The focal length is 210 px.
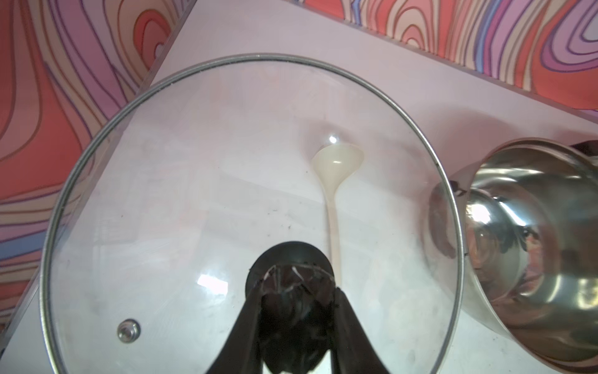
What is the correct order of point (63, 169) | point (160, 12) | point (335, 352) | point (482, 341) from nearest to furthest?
1. point (335, 352)
2. point (63, 169)
3. point (482, 341)
4. point (160, 12)

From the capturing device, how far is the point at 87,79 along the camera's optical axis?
0.31 metres

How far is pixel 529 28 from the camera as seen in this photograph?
1.272ft

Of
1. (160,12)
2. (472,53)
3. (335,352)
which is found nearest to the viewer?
(335,352)

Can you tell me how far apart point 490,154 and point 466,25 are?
30.9cm

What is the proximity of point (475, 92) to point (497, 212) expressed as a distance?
24.3cm

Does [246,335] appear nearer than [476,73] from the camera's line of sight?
Yes

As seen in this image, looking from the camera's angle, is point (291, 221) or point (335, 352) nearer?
point (335, 352)

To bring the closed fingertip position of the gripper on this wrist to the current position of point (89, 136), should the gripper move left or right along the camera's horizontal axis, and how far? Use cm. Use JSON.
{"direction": "left", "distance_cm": 33.8}

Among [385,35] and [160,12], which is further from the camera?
[385,35]

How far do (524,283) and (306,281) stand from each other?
0.48 metres

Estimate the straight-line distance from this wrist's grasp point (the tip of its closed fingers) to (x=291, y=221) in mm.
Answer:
253

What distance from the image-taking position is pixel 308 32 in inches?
16.91

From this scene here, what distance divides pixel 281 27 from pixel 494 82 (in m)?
0.48

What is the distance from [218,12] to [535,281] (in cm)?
73.4

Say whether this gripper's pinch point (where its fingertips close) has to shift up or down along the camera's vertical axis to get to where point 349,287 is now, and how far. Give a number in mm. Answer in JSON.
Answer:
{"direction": "down", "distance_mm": 112}

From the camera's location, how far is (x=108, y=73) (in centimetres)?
33.9

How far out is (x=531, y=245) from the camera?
364 millimetres

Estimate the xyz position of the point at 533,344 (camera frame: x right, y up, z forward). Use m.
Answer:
(0.282, -0.183, 0.253)

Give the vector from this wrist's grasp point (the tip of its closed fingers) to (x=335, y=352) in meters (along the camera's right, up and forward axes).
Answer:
(0.011, 0.002, -0.031)

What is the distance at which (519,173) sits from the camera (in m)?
0.32

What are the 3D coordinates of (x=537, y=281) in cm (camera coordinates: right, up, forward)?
(39.5, -15.2, 34.7)

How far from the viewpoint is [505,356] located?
33.1cm

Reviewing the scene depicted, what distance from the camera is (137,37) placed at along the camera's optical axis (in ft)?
1.22

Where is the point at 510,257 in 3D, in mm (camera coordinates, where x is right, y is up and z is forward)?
(369, -122, 366)

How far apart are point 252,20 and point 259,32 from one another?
29 mm

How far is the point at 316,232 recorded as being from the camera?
356 millimetres
